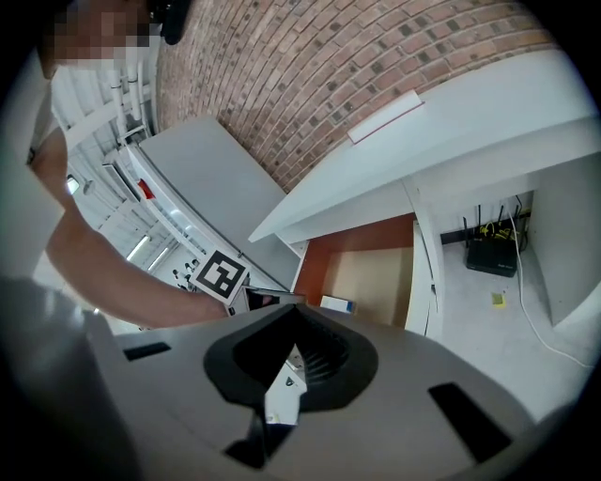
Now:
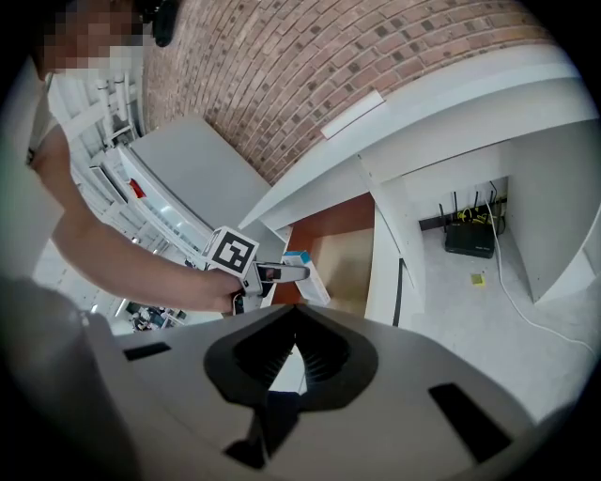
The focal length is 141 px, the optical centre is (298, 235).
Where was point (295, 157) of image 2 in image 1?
[311, 162]
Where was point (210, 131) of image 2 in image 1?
[223, 132]
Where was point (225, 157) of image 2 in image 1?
[238, 160]
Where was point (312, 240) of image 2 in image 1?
[329, 255]
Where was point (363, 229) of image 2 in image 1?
[391, 248]
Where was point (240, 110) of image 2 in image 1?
[255, 111]
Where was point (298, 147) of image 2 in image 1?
[314, 152]
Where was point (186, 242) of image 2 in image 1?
[194, 246]
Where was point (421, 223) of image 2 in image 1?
[442, 236]
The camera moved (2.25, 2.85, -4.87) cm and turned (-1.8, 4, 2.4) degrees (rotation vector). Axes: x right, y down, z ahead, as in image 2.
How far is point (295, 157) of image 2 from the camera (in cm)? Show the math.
In image 1: (311, 162)
Lens distortion: too large to triangulate
Estimated depth ≈ 79.5 cm
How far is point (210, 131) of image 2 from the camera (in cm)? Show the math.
In image 1: (223, 132)
Lens distortion: too large to triangulate
Estimated depth ≈ 72.9 cm
